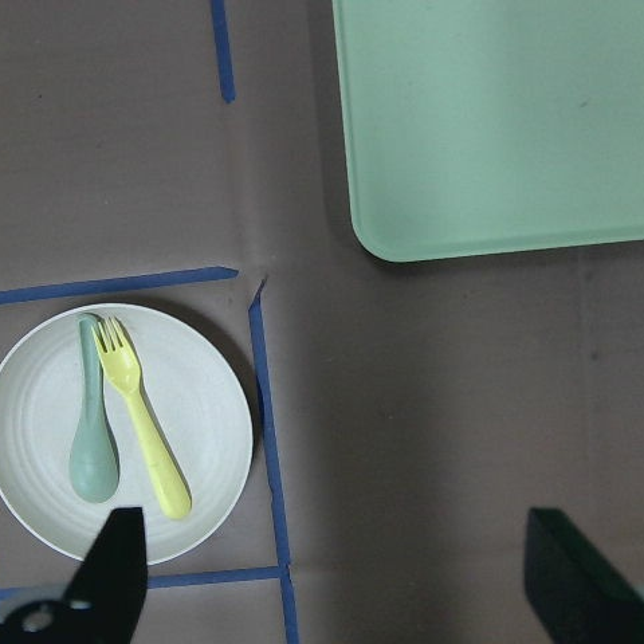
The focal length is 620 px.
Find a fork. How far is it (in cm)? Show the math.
Pixel: (120, 361)
Opposite edges: (102, 321), (184, 516)
Apparent size = √((184 − 102)² + (516 − 321)²) = 212 px
Real size ≈ 16.1 cm
Distance from the camera = focal length × real size / apparent size = 620 × 16.1 / 212 = 47.1 cm
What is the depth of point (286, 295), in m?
0.459
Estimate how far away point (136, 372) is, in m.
0.468
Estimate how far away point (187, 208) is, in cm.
45.5
